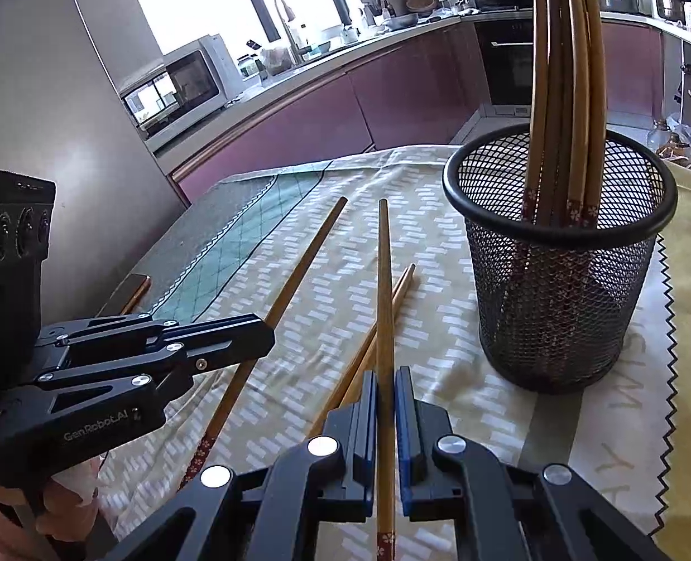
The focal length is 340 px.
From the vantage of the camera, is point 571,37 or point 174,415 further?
point 174,415

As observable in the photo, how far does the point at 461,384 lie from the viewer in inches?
6.16

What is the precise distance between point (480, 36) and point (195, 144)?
2.00m

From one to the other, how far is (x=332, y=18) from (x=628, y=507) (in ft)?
8.55

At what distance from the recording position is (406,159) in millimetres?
336

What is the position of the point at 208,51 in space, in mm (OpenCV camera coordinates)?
(-418, -668, 780)

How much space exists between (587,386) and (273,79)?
1317mm

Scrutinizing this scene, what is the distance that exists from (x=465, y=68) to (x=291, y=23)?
1.24 meters

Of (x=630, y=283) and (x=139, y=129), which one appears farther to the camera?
(x=139, y=129)

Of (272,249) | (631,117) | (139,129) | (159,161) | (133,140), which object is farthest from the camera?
(631,117)

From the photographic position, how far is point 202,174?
729mm

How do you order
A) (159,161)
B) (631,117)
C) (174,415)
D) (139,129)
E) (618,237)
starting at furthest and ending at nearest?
(631,117), (139,129), (159,161), (174,415), (618,237)

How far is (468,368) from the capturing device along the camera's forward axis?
16.1cm

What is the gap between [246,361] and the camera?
150 mm

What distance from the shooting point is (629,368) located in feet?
0.39

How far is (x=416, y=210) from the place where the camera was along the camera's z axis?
0.909ft

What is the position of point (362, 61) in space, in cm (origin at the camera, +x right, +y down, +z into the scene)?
(4.2, -82.6, 109.6)

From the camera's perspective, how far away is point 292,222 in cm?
34.0

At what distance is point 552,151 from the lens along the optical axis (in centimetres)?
11.8

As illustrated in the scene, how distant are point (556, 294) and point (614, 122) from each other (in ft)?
8.03

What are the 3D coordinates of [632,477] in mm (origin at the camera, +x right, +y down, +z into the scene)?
(116, 81, 85)

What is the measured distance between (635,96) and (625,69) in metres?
0.19

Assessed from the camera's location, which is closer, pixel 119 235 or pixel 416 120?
pixel 119 235
